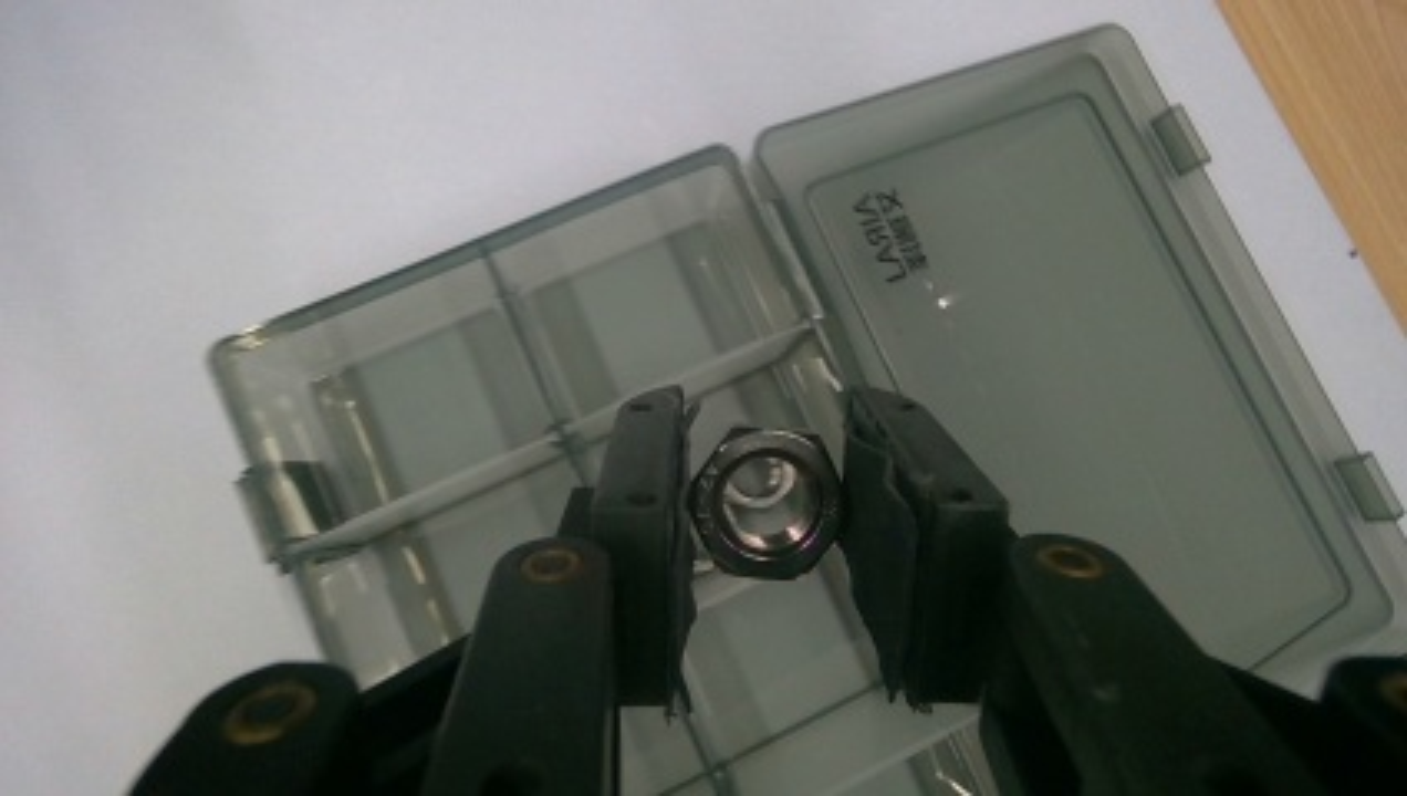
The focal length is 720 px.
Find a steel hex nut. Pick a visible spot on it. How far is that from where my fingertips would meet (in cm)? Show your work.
Where the fingertips would meet: at (759, 439), depth ≈ 11.2 cm
Steel hex nut: at (764, 489), depth ≈ 8.8 cm
Forward = object depth - fingertip depth = 8.8 - 11.2 = -2.4 cm
Right of the fingertips ≈ -0.1 cm
Down from the fingertips ≈ 0.5 cm
Straight-line distance = √(forward² + right² + down²) = √((-2.4)² + (-0.1)² + 0.5²) = 2.5 cm
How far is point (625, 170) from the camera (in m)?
0.217
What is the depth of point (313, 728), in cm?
5.3
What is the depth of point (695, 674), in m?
0.199
